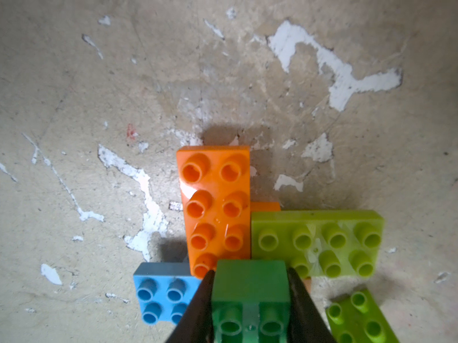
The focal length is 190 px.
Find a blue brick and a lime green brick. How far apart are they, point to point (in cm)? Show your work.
Blue brick: pixel (162, 293), depth ≈ 10.6 cm
Lime green brick: pixel (317, 240), depth ≈ 9.3 cm
Difference across the image ≈ 8.6 cm
Depth difference = 10.6 - 9.3 = 1.3 cm
Straight-line distance = √(difference across the image² + depth difference²) = √(8.6² + 1.3²) = 8.7 cm
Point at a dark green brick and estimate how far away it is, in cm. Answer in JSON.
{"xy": [251, 296], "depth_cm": 7.8}
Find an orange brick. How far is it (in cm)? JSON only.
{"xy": [216, 208], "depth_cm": 8.9}
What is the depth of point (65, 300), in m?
0.140
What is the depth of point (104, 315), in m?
0.142
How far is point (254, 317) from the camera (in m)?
0.078
